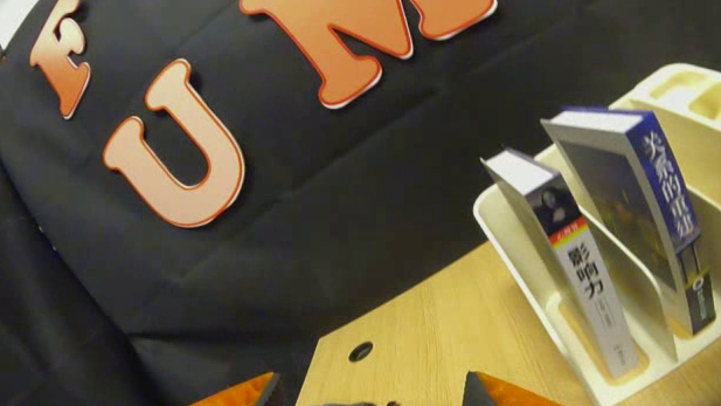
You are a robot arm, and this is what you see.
In this picture, how far from the camera is the blue book near 649,201? I need it in centimeters.

approx. 22.7 cm

In this picture, how far from the camera is the thinner white-spined book near 583,272? I need it in centimeters.

approx. 23.8 cm

In this picture, how far from the camera is the point at 47,263? I need it in centimeters.

approx. 69.3 cm

In this picture, how far from the camera is the point at 676,211? I need it in centimeters.

approx. 21.1 cm

In this picture, how far from the camera is the point at 612,8? I need it in centimeters.

approx. 46.8 cm

In this picture, how far from the camera is the point at 409,62? I need it in centimeters.

approx. 60.4 cm

